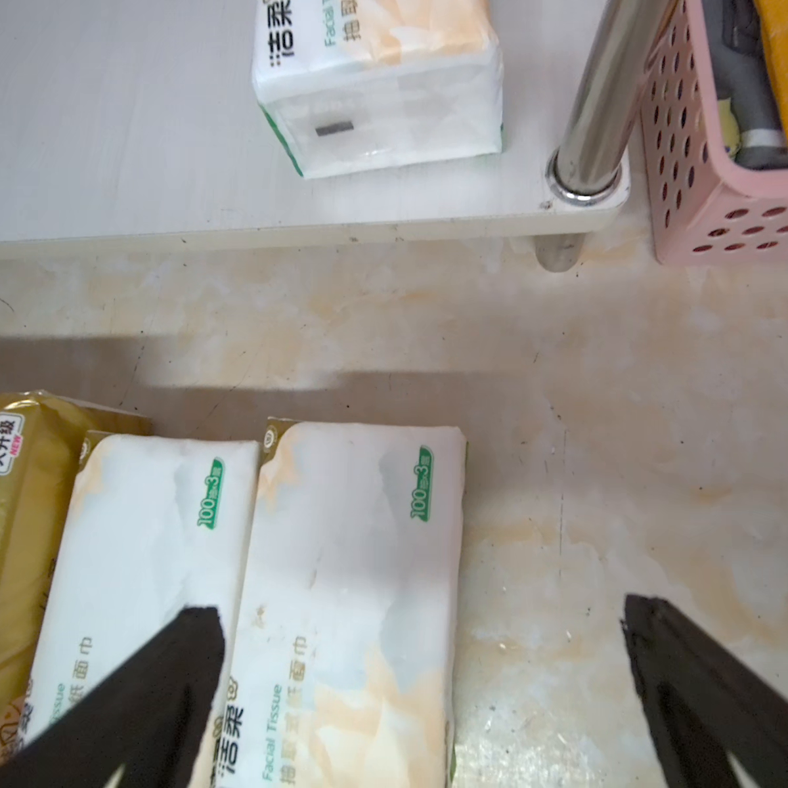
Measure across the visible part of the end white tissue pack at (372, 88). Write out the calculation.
True size ≈ 9.1 cm
Edge pixels: (255, 88), (502, 88)
Apparent size = 502 - 255 = 247 px
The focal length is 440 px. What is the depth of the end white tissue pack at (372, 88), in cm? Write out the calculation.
Distance from the camera = focal length * true size / apparent size = 440 * 9.1 / 247 = 16.2 cm
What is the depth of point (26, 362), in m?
0.284
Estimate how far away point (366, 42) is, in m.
0.153
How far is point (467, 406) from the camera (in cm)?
24.3
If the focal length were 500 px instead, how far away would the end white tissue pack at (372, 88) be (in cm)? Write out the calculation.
Distance from the camera = focal length * true size / apparent size = 500 * 9.1 / 247 = 18.4 cm
